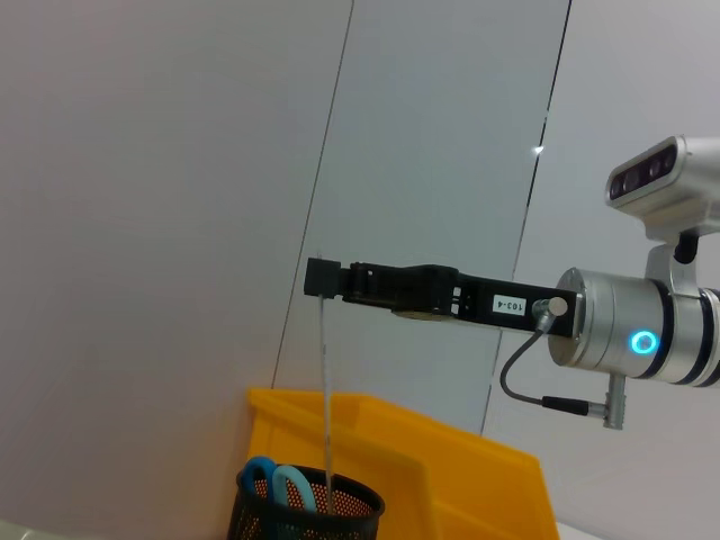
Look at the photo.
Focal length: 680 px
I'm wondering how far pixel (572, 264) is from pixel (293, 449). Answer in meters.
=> 0.493 m.
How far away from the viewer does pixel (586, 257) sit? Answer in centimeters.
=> 84.9 cm.
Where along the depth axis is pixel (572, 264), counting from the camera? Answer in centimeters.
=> 85.7 cm.
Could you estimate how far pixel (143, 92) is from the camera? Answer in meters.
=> 0.441 m.
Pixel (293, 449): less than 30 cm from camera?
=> No.
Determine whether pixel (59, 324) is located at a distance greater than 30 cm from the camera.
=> Yes.
